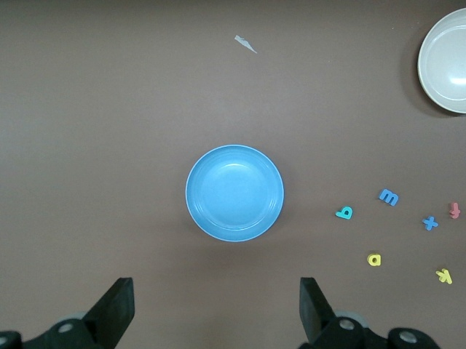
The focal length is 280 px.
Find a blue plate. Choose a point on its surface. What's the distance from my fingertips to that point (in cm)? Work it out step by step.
Where the fingertips would meet: pixel (217, 284), depth: about 16.4 cm
Blue plate: pixel (234, 185), depth: about 58.6 cm
Forward = object depth - fingertip depth = 58.6 - 16.4 = 42.2 cm
Right of the fingertips: about 0.8 cm
Down from the fingertips: about -4.7 cm
Straight-line distance = sqrt(forward^2 + right^2 + down^2) = sqrt(42.2^2 + 0.8^2 + (-4.7)^2) = 42.5 cm
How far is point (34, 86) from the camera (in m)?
0.583
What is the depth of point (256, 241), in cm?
60.1
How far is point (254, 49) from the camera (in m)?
0.568
